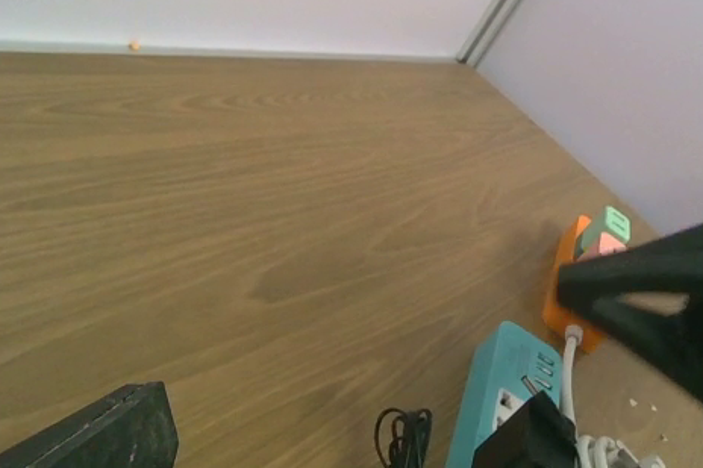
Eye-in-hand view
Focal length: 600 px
Input: Which vertical edge of the picture, left or right, is furthest from the black power adapter?
Output: left
Input: Subtracting the camera distance of the teal power strip from that of the black power adapter, is the result negative or positive?
Output: negative
Input: For a person standing where the camera is and facing the same way, which hand, left or right, is farther from the teal power strip?
Output: left
Input: Moving the black power adapter and the teal power strip only sideways so that one eclipses the other as seen from the camera, which does the eclipsing, the black power adapter or the teal power strip?
Output: the black power adapter
